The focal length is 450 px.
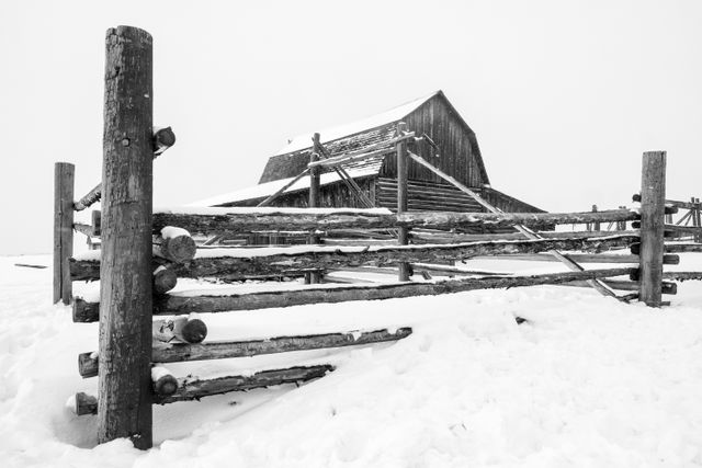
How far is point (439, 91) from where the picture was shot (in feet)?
62.1

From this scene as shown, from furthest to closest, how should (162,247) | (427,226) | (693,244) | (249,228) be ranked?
(693,244)
(427,226)
(249,228)
(162,247)

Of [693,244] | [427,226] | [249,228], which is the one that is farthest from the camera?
[693,244]

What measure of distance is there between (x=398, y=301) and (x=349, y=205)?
11468 millimetres

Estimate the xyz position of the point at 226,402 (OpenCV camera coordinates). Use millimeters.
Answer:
(-874, 1186, 3127)

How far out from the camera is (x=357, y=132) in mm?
19359

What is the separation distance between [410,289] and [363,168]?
1271 centimetres

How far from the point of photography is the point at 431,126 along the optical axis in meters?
18.5

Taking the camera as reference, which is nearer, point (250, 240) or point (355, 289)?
point (355, 289)

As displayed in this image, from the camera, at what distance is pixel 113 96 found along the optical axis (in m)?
2.75

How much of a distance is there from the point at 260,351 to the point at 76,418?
123 cm

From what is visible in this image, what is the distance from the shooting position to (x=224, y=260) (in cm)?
318

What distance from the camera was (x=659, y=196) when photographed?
525 centimetres

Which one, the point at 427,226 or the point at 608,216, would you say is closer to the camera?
the point at 427,226

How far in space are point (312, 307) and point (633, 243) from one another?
396cm

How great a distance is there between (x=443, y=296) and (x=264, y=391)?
8.70 feet

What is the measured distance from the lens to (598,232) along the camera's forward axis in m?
7.68

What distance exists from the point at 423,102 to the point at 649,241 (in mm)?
13934

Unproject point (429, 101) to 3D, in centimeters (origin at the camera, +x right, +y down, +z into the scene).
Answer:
(324, -549, 1842)

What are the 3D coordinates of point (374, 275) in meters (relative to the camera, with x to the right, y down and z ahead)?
(0.59, 1.04, 11.09)

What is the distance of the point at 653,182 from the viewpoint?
5.29 m

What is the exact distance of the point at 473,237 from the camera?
869 cm
